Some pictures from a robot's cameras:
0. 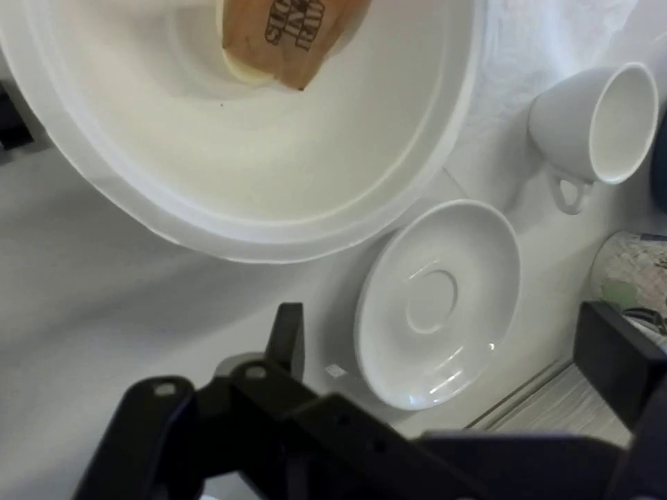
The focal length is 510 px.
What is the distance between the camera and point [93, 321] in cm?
19.6
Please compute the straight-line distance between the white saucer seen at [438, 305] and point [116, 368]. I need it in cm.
17.3
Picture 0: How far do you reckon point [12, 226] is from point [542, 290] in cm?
31.6
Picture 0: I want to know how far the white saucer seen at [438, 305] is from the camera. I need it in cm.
29.5
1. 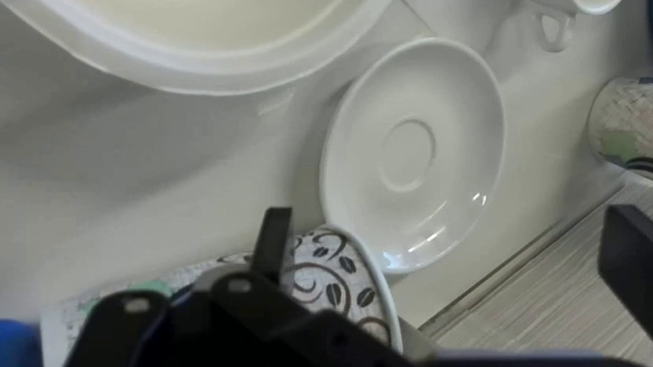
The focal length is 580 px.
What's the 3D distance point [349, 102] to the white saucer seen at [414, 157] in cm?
6.4
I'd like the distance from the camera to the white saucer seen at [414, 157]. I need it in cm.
30.3
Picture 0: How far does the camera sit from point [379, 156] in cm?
20.7
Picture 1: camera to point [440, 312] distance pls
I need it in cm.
36.0
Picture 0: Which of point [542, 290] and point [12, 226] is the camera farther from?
point [542, 290]
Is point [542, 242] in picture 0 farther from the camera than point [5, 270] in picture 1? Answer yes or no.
Yes.
